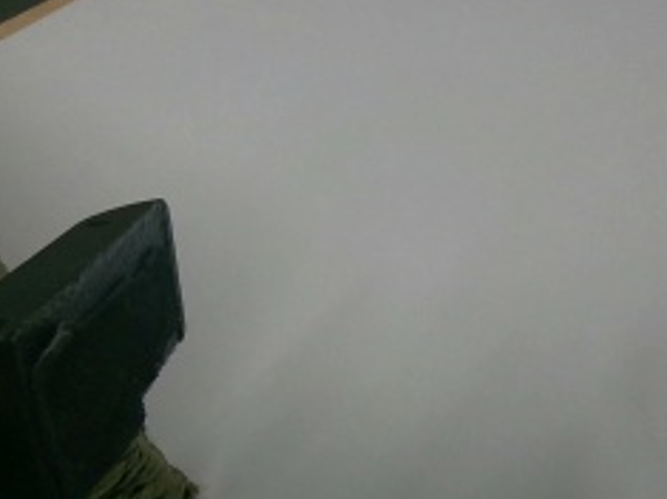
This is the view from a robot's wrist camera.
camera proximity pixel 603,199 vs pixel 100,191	pixel 603,199
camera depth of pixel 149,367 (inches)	3
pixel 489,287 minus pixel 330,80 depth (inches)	-4
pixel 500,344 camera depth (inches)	6
